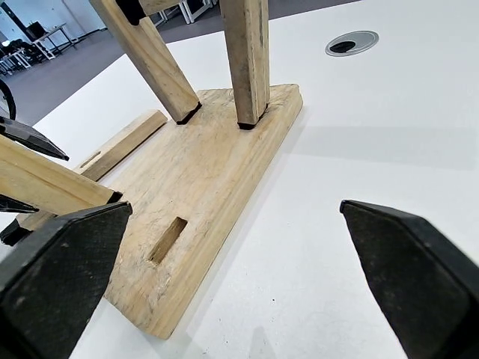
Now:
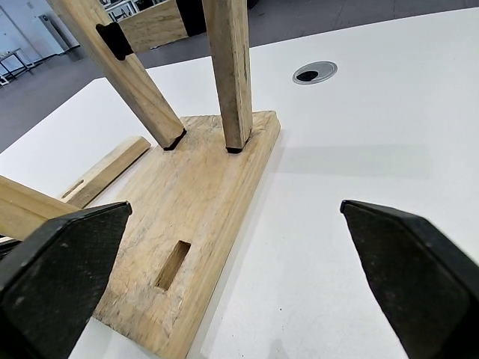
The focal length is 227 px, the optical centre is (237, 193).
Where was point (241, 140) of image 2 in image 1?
[253, 115]
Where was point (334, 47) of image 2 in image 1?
[378, 14]
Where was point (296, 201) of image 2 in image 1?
[307, 186]
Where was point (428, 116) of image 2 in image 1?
out of view
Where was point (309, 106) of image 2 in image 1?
[339, 81]
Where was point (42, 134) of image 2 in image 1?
[74, 105]
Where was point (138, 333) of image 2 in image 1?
[125, 305]
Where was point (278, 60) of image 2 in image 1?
[312, 30]
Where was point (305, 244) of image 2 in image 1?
[311, 234]
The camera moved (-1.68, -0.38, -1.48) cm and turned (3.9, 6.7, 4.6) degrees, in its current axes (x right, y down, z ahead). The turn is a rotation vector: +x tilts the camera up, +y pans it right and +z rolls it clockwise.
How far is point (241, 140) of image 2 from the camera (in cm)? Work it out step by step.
In image 1: (253, 115)
Lens distortion: small
Corrected for the turn = (253, 115) rotated by (-3.9, -6.7, -4.6) degrees = (221, 132)
Shift in x = 221 - 241 = -20 px
Pixels from centre = 221 - 237 = -16 px
Depth = (focal length × move right - pixels from centre × move ahead) / shift = (227 × (-1.68) - (-16) × (-1.48)) / (-20) = (-381.36 - 23.68) / (-20) = -405.04 / (-20) = 20.3 cm
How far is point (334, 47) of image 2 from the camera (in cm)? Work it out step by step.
In image 1: (378, 14)
Lens distortion: small
Corrected for the turn = (378, 14) rotated by (-3.9, -6.7, -4.6) degrees = (326, 38)
Shift in y = 38 - 47 = -9 px, too small to triangulate
Depth by eye ≈ 32.8 cm
